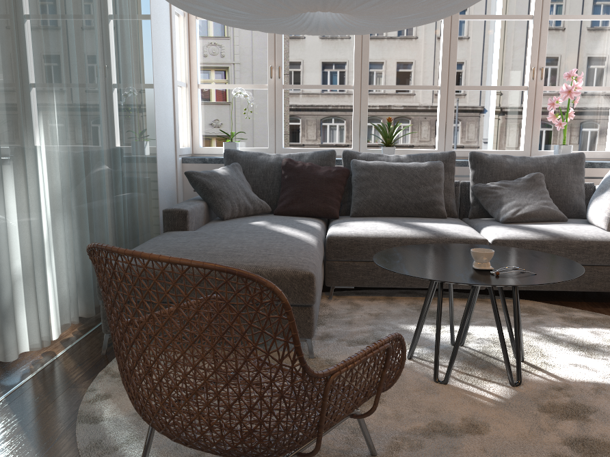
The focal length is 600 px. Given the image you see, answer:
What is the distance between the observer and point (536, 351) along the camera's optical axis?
2.74m

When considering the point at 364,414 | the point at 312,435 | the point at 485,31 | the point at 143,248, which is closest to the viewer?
the point at 312,435

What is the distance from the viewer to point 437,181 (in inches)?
164

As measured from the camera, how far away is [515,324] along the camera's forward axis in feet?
7.86

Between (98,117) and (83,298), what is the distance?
3.07 ft

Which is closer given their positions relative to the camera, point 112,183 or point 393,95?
point 112,183

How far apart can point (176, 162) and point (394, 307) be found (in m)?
2.08

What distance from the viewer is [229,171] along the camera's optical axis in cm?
420

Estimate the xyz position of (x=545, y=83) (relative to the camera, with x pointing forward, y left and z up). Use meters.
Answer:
(50.38, -19.89, 11.97)

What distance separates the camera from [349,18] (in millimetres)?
2633

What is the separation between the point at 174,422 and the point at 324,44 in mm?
60937

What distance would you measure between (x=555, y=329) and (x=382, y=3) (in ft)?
6.11

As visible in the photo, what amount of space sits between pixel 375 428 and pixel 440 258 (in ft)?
2.79

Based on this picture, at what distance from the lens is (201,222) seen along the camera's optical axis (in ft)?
12.6

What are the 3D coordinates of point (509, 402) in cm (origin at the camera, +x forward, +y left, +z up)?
(221, -76, -65)

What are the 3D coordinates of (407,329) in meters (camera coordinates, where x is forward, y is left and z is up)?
(3.07, -0.53, -0.52)

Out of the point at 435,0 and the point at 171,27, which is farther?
the point at 171,27

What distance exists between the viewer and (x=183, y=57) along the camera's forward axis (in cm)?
1933

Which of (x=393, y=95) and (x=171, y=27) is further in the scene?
(x=393, y=95)

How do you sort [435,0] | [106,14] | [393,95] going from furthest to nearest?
1. [393,95]
2. [106,14]
3. [435,0]

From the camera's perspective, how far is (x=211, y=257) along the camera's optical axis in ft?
9.08

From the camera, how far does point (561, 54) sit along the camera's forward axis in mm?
49673

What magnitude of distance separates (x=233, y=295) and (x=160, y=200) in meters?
3.08
